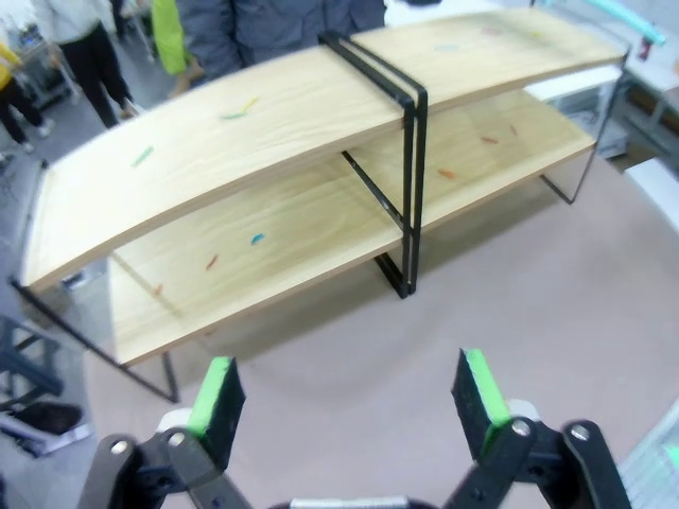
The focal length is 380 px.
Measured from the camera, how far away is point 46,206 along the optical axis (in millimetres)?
341

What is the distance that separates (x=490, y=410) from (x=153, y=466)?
95 mm

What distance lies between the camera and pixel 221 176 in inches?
12.41

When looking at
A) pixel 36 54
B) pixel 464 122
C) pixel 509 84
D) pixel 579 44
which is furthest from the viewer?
pixel 36 54

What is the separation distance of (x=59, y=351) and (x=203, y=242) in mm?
1430

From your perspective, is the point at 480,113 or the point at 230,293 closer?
the point at 230,293

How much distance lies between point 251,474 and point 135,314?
27.3 cm

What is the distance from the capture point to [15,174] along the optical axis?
226.8 cm

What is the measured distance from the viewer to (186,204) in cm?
30.7

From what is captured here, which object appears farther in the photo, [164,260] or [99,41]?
[99,41]

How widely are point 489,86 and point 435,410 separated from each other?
1.376 ft

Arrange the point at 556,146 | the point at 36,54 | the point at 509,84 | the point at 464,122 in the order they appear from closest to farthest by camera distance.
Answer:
1. the point at 509,84
2. the point at 556,146
3. the point at 464,122
4. the point at 36,54

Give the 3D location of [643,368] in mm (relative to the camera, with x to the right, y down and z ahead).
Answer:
(501, 179, 475)

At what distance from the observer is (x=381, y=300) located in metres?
0.61

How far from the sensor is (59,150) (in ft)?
7.48

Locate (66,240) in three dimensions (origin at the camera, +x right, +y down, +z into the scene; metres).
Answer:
(-0.261, -0.019, 0.303)

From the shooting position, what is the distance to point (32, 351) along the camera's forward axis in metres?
1.36

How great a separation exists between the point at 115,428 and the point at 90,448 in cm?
97.0

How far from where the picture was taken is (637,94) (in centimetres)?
182.9

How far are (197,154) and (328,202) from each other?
0.22m

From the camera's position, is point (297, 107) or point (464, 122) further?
point (464, 122)

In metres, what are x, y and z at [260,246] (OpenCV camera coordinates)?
(-0.103, -0.018, 0.496)

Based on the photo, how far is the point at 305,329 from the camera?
0.59 m
